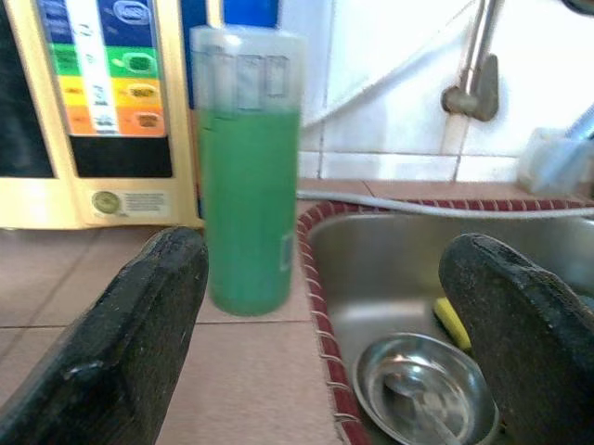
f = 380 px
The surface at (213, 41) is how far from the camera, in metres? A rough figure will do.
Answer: 0.18
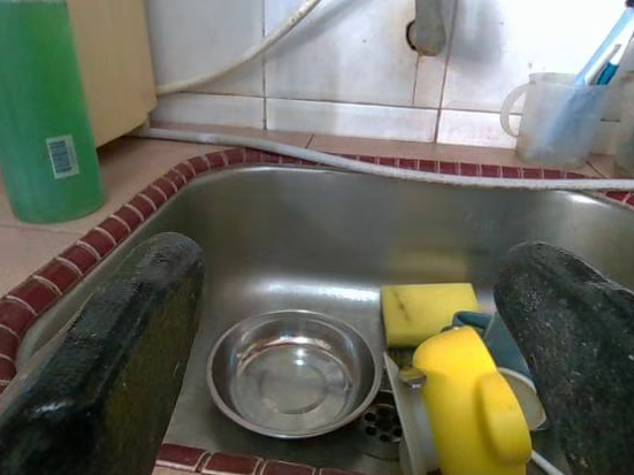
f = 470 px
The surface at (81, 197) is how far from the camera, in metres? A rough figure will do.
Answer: 0.31
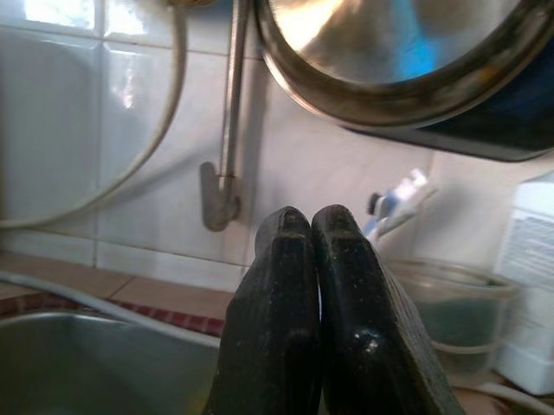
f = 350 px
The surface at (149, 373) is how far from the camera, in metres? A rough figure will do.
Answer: 0.35
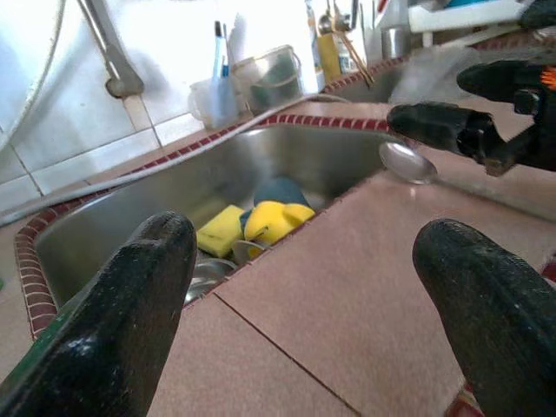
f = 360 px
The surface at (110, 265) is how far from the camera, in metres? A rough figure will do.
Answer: 0.07
